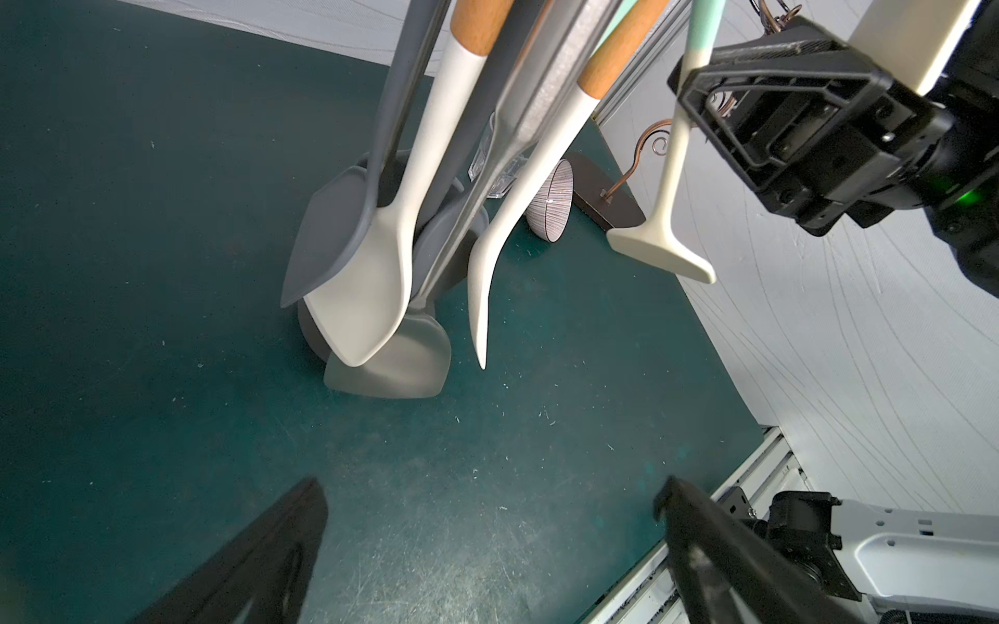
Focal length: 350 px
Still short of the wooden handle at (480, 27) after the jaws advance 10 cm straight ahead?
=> no
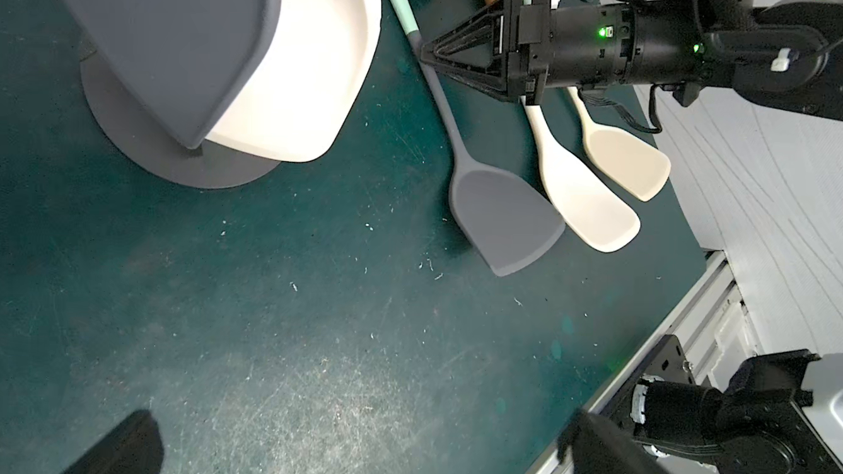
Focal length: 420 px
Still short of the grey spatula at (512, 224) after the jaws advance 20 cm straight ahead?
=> yes
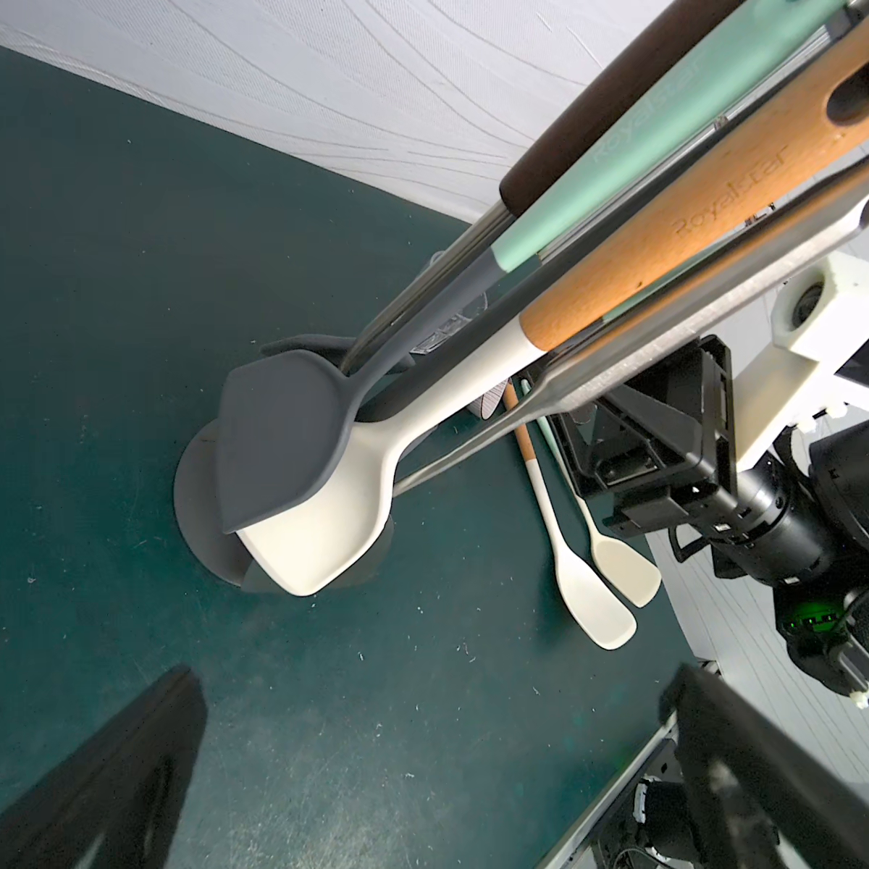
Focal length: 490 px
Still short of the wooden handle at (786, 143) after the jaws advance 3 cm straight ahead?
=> yes
